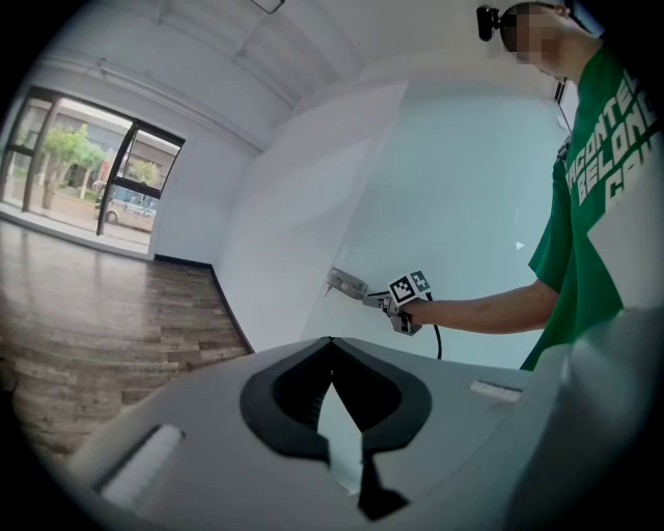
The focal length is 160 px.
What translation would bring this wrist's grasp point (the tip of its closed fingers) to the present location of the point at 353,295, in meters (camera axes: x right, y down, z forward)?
(0.070, 0.066, 0.461)

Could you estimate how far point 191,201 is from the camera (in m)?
1.60

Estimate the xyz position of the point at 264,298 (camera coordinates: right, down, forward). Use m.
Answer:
(-0.468, 0.243, 1.018)

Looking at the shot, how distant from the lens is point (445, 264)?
0.42 meters

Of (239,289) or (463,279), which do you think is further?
(239,289)

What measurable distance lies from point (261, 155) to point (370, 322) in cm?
236.1

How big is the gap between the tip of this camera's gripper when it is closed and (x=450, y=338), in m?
0.46

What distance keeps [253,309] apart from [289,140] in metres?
1.67

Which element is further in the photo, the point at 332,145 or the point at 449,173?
the point at 332,145

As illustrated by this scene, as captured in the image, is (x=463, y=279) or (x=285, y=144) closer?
(x=463, y=279)

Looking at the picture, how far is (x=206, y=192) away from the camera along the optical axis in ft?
5.55

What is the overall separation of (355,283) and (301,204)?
663 mm

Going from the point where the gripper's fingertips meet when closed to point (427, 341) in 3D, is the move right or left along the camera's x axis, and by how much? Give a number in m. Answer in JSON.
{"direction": "right", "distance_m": 0.286}

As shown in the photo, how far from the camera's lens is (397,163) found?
584mm

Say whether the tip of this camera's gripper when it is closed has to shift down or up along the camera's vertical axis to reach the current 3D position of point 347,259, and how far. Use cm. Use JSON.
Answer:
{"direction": "up", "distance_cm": 6.6}

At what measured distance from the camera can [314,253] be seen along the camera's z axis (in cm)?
80.5

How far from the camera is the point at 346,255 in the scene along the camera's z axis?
2.153 feet

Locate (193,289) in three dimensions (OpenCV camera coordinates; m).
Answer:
(-1.636, 0.320, 1.490)

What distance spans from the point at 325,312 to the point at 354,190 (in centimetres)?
59.3

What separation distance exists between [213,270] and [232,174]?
142.0 centimetres

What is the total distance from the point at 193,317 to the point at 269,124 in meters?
2.60

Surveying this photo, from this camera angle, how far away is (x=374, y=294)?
18.20 inches

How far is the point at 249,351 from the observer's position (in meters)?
1.11

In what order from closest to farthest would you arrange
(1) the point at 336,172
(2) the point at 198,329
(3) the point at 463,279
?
(3) the point at 463,279
(1) the point at 336,172
(2) the point at 198,329

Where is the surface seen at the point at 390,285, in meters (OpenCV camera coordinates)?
(0.152, 0.059, 0.392)

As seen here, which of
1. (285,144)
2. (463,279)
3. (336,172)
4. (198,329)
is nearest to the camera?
(463,279)

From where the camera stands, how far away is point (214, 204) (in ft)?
5.96
